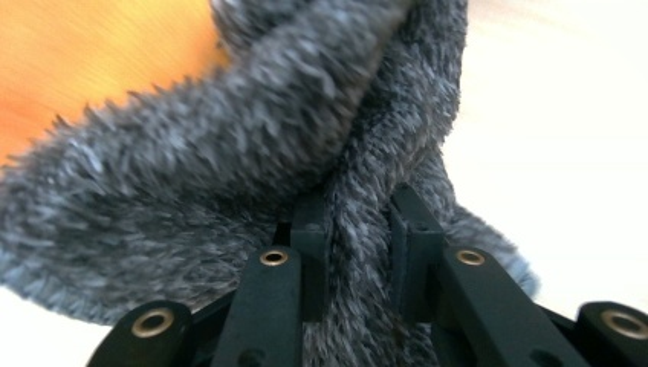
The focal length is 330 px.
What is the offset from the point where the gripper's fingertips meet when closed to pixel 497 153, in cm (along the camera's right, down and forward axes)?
(7.3, -2.0, 4.3)

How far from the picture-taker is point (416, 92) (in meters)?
0.096

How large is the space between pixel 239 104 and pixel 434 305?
65 millimetres

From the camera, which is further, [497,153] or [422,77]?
[497,153]

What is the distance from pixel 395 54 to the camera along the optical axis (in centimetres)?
9.4

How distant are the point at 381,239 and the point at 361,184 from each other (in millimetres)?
16

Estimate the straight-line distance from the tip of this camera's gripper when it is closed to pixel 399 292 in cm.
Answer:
3.9

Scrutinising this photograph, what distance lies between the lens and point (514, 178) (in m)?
0.151

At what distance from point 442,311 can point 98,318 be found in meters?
0.088

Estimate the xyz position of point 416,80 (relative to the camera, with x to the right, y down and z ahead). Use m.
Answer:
(0.027, -0.030, 0.096)

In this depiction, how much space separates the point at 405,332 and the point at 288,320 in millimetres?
45

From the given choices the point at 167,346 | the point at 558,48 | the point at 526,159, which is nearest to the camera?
the point at 167,346

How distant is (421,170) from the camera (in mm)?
112

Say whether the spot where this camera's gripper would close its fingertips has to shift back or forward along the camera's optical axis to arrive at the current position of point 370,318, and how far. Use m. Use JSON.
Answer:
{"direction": "back", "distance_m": 0.031}

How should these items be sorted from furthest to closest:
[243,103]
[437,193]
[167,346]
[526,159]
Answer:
[526,159]
[437,193]
[243,103]
[167,346]

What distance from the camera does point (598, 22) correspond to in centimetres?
18.5

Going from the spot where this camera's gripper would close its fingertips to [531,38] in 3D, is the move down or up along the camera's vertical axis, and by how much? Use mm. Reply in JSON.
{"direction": "up", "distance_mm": 86}

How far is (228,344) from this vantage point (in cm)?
4.9

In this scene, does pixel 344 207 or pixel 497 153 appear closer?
pixel 344 207

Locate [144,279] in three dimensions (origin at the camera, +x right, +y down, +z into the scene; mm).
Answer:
(-48, 26, 89)

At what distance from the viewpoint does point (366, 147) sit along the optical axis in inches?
3.75

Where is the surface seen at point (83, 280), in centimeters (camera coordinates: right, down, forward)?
(-6.1, 2.5, 8.4)

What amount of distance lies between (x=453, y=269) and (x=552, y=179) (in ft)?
0.374

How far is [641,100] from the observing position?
164mm

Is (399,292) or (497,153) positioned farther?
(497,153)

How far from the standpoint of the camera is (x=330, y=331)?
82 millimetres
